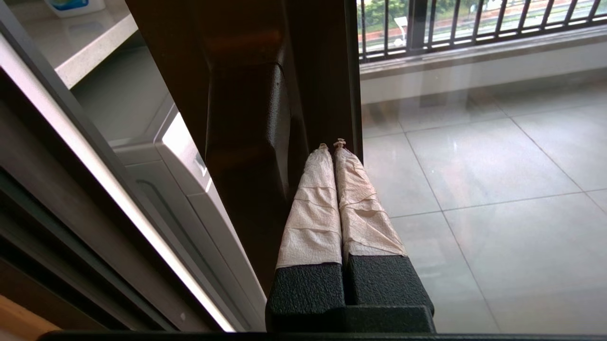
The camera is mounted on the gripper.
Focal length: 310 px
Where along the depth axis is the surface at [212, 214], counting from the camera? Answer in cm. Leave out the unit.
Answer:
54
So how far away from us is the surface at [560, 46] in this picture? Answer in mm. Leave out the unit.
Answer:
1487
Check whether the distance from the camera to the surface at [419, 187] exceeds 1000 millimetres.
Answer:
Yes
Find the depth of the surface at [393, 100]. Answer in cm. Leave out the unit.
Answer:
161
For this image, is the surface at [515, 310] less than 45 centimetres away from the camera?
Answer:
No
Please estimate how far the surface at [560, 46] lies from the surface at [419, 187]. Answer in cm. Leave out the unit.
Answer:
102
